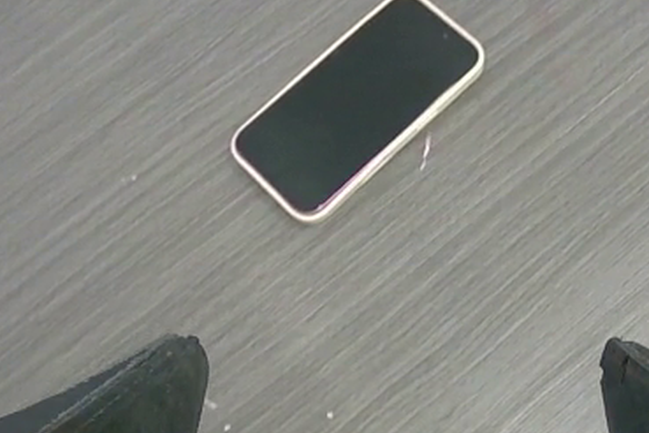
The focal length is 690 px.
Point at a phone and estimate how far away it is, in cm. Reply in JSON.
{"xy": [405, 62], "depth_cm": 41.0}
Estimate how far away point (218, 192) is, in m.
0.406
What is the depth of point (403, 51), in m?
0.412
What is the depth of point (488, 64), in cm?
41.9
